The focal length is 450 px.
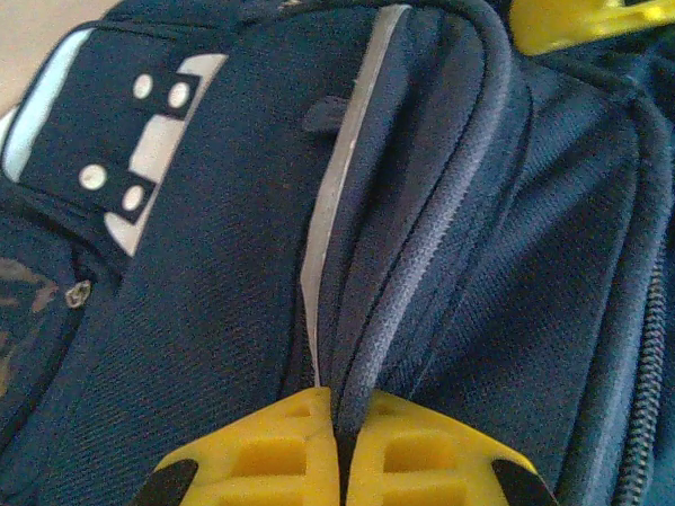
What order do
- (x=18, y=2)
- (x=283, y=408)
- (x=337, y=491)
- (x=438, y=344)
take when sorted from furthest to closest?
(x=18, y=2)
(x=438, y=344)
(x=283, y=408)
(x=337, y=491)

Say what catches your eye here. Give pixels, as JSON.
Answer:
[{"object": "bag", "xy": [206, 258]}]

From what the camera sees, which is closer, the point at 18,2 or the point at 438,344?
the point at 438,344

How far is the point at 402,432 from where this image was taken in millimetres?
73

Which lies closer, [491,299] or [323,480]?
[323,480]

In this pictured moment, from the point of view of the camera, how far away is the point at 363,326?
7.9cm

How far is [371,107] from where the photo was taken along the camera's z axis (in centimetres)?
10.7

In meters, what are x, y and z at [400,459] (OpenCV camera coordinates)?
(0.010, 0.033, 0.072)

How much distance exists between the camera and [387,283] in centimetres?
8.0

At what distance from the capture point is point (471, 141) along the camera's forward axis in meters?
0.086

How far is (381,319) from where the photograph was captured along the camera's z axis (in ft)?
0.256

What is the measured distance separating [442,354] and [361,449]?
0.144 ft

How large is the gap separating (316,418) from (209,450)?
19mm

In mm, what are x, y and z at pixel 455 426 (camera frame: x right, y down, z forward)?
(20, 29, 75)

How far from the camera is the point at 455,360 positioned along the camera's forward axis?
105mm

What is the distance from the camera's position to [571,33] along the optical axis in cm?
12.0

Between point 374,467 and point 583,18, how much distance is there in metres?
0.119
